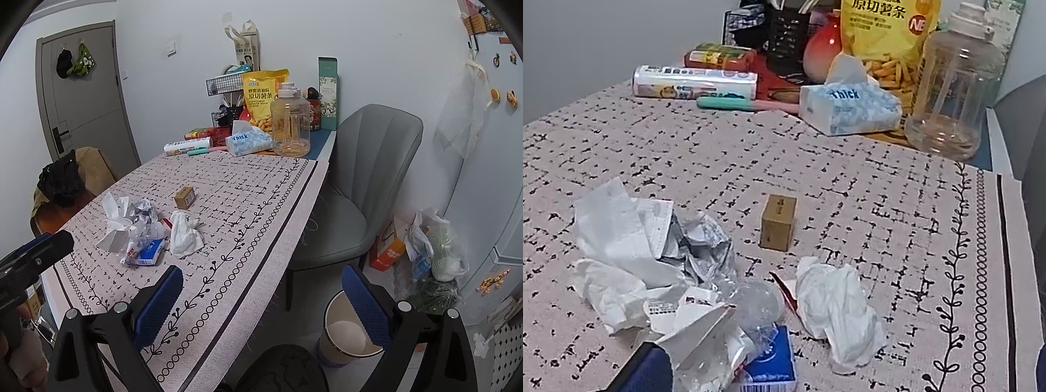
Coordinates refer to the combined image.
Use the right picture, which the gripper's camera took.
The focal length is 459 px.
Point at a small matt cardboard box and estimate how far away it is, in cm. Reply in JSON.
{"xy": [778, 222], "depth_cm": 39.3}
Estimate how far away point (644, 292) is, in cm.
27.5
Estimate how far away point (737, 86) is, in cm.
67.6
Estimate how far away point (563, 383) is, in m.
0.241
